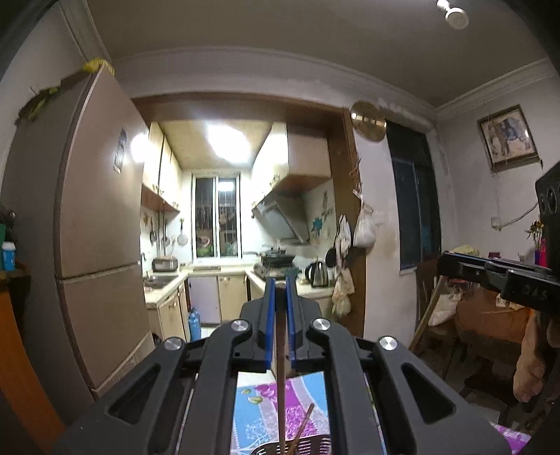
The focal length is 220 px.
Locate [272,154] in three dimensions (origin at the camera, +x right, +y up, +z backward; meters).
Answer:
(-0.084, 0.744, -1.966)

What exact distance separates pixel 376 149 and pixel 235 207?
2.490 m

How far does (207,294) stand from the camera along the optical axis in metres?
2.674

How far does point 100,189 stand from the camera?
536 mm

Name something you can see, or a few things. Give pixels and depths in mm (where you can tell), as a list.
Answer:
- flowery cloth (259, 403): 472 mm
- chopstick (280, 368)

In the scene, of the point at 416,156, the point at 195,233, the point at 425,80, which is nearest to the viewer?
the point at 425,80

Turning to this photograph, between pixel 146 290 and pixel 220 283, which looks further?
pixel 220 283

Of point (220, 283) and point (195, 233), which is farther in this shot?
point (195, 233)

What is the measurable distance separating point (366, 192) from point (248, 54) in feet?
4.379

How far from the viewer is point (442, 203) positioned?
5.863 feet

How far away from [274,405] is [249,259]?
9.440 ft

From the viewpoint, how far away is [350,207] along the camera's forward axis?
4.610 feet

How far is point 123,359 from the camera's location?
0.544 metres

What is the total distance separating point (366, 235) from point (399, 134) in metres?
1.191

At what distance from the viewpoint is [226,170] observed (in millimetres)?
3332

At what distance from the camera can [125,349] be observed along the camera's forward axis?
1.915 feet

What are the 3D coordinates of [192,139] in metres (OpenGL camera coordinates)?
(-1.007, 1.052, -2.149)

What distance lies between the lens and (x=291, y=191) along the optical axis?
2132 mm
